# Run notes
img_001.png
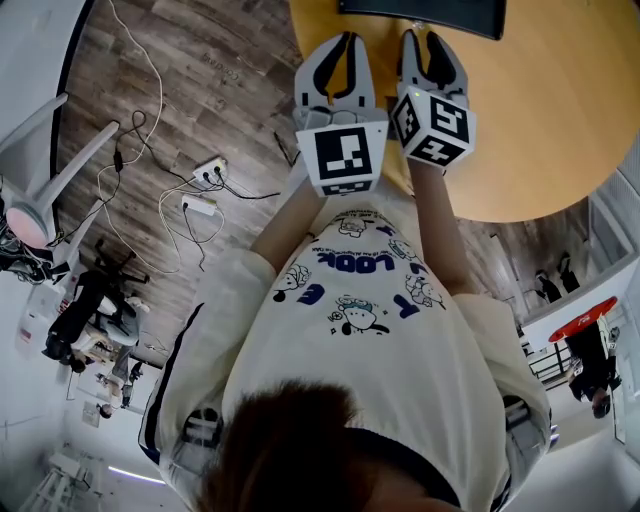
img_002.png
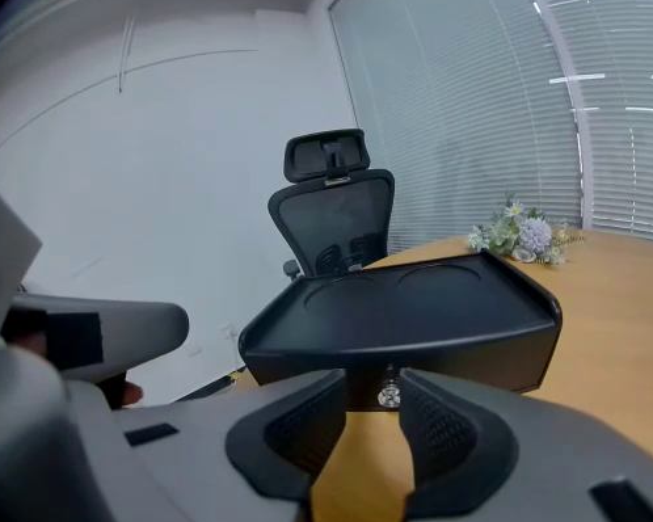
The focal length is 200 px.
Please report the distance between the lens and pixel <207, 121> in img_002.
0.992 meters
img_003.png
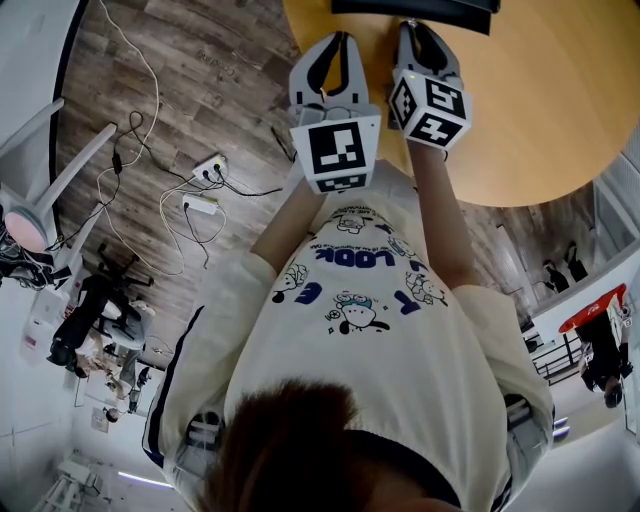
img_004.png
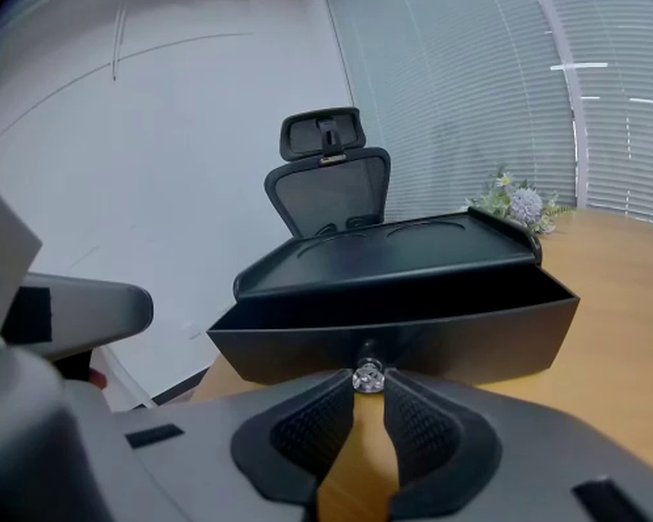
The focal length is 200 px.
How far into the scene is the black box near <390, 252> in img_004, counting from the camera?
0.149 meters
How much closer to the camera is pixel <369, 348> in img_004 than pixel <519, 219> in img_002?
0.143 meters
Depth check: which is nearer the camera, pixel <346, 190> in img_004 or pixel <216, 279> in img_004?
Pixel <346, 190> in img_004
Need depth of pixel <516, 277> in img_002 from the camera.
0.115 meters
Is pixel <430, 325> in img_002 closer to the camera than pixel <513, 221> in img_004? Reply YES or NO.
YES
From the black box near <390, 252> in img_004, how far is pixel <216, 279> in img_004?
1.265 meters
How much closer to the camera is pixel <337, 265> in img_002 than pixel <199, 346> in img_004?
0.292 meters
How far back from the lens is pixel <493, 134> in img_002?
0.505 meters
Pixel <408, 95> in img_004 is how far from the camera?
0.747 meters
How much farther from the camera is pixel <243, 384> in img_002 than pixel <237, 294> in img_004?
0.040 meters
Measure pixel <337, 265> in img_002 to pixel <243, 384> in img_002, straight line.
0.728 meters
